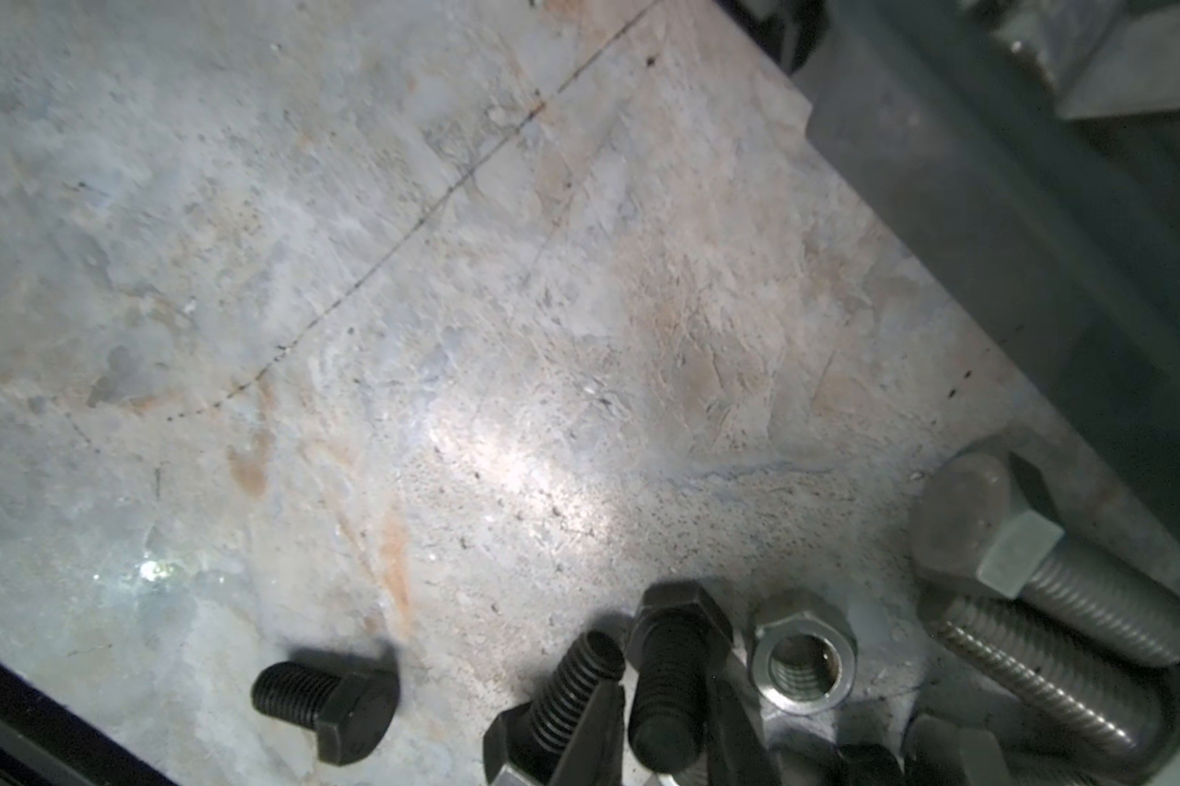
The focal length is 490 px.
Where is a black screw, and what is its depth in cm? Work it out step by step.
Pixel: (343, 709)
Opposite edges: (254, 707), (389, 721)
Size in pixels = √((389 - 254)² + (721 - 707)²) = 136 px
Physical size ≈ 3.2 cm
Depth = focal length · physical size / size in pixels = 490 · 3.2 / 136 = 11.5 cm
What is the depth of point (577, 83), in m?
0.10
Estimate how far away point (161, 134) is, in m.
0.11
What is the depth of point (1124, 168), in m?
0.09
